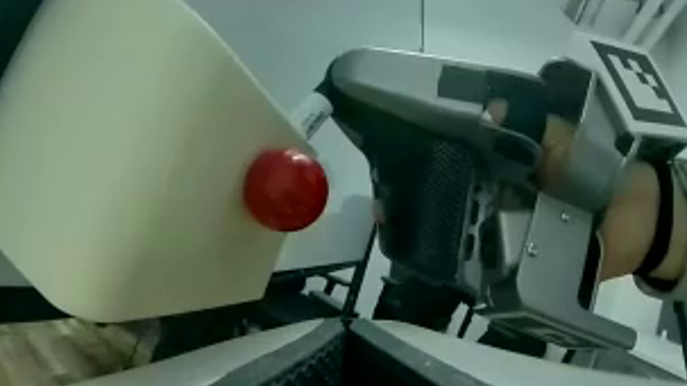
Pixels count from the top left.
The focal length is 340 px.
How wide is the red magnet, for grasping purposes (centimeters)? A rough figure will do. A gripper closing on the red magnet needs an opening of about 3 cm.
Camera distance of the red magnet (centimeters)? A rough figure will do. The z-distance from the camera to the red magnet is 12 cm.
